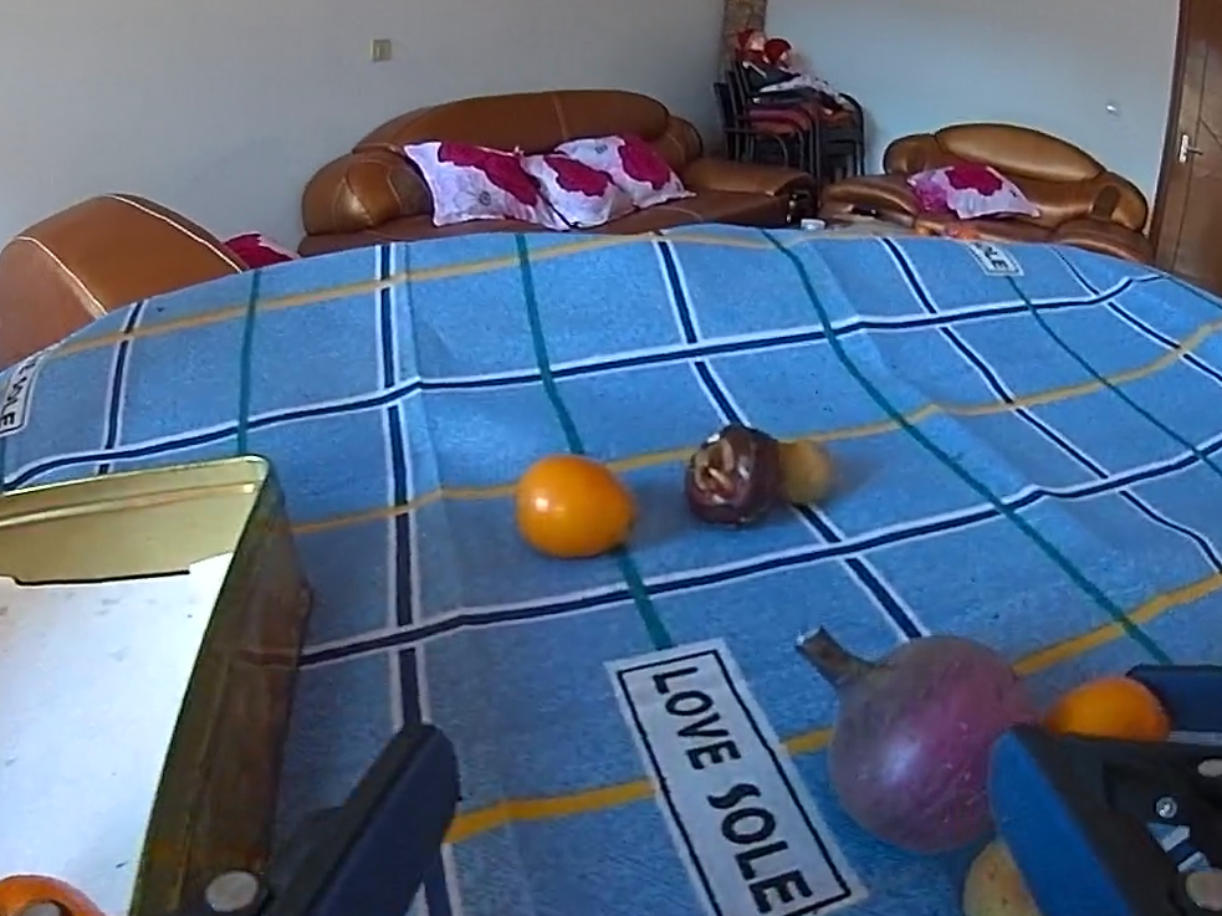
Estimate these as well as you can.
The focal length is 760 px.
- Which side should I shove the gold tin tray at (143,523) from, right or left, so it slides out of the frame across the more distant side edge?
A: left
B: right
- A
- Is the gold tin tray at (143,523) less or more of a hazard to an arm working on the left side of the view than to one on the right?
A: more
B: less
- A
